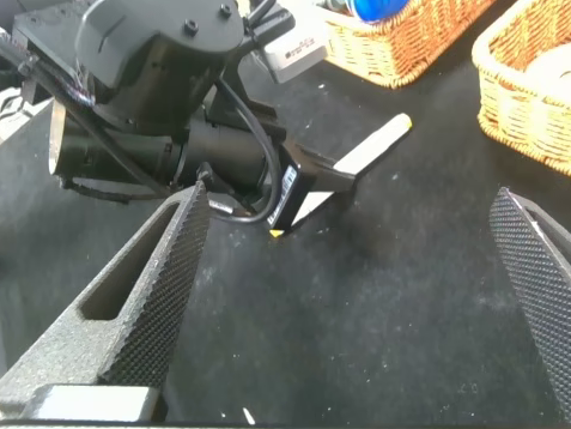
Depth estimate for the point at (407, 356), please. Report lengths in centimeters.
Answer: 23.8 cm
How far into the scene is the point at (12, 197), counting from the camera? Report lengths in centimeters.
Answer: 59.7 cm
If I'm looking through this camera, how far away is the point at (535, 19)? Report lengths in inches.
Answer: 10.3 in
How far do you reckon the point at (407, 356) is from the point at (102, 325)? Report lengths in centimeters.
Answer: 20.2 cm
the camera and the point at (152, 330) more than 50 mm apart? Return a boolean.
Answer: True
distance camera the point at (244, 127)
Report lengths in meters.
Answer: 0.242 m
